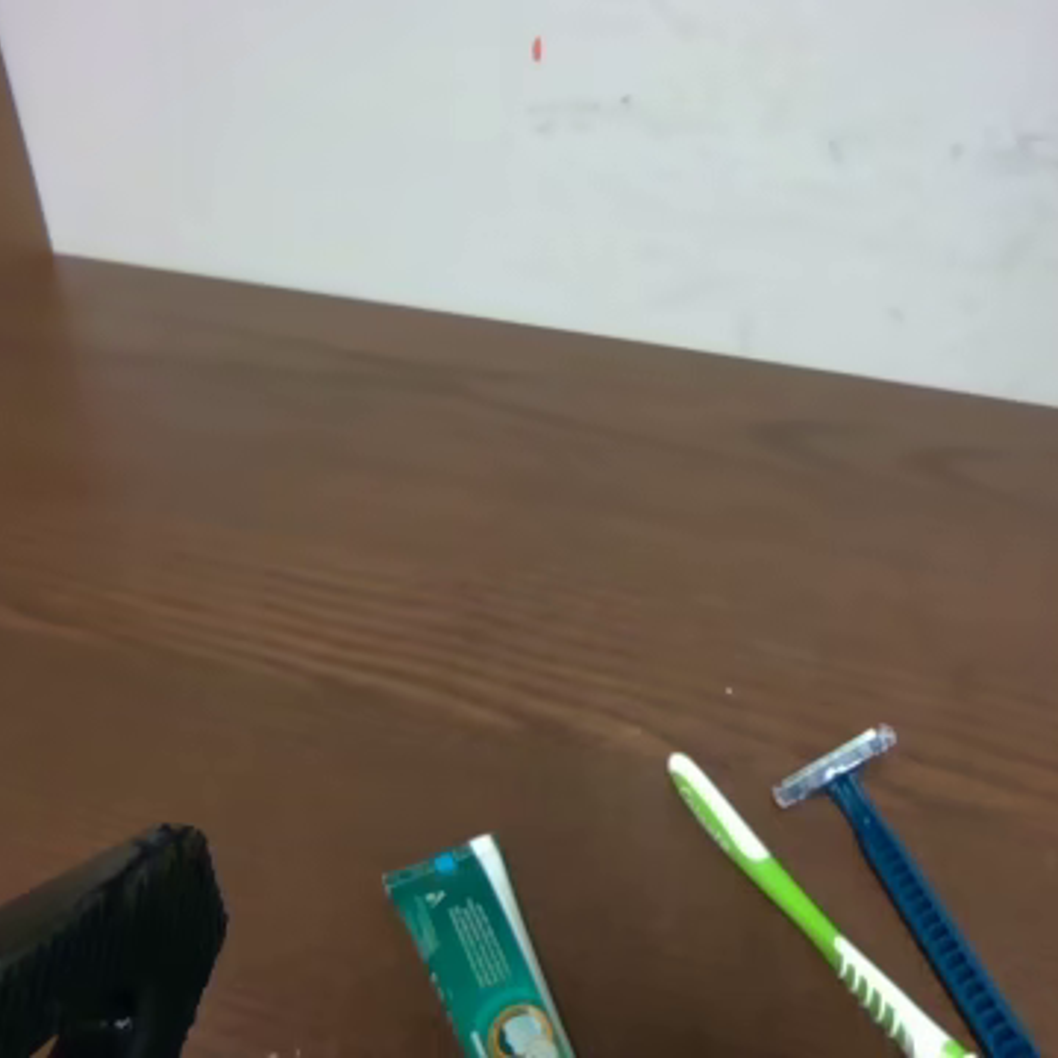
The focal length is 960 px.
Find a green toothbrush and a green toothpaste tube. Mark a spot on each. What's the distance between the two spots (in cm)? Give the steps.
Green toothbrush: pixel (897, 1015), depth: about 24.5 cm
Green toothpaste tube: pixel (454, 897), depth: about 26.4 cm
Difference in the image plane: about 12.0 cm
Depth difference = 26.4 - 24.5 = 1.9 cm
Distance = sqrt(difference in the image plane^2 + depth difference^2) = sqrt(12.0^2 + 1.9^2) = 12.1 cm
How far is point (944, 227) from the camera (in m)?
0.547
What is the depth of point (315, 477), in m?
0.457
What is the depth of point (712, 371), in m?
0.594
